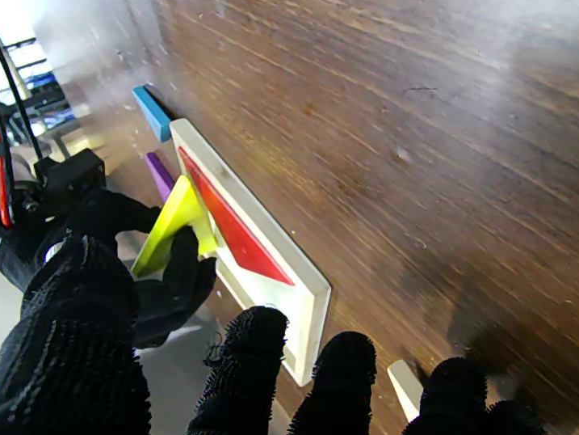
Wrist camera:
- I want to know how far pixel (x=467, y=302) is from the camera.
- 14.8 cm
- How far is pixel (x=569, y=48) from me, looking through this camera?
- 8.9 cm
- the depth at pixel (x=166, y=369)?
- 64.0 cm
